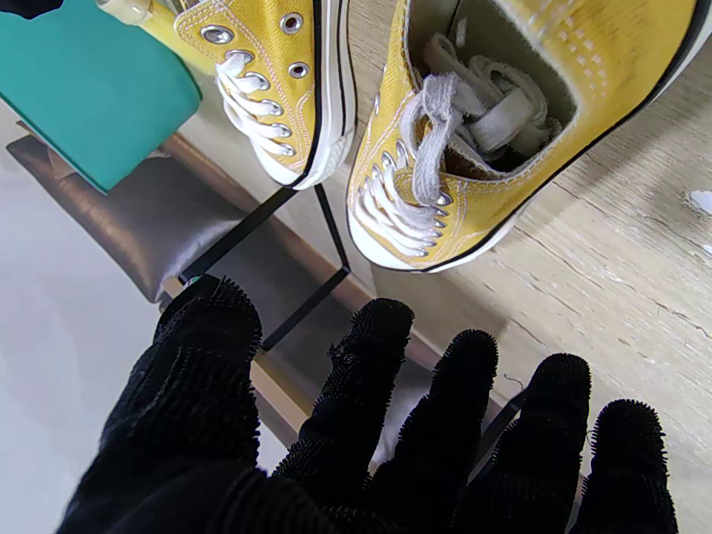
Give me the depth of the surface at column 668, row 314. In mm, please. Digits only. 168
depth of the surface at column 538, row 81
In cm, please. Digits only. 11.7
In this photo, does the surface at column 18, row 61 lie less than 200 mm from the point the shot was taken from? no
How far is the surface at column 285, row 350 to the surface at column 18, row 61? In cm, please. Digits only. 37.9
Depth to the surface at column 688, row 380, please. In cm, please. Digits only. 18.7
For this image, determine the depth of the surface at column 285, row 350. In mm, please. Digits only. 533
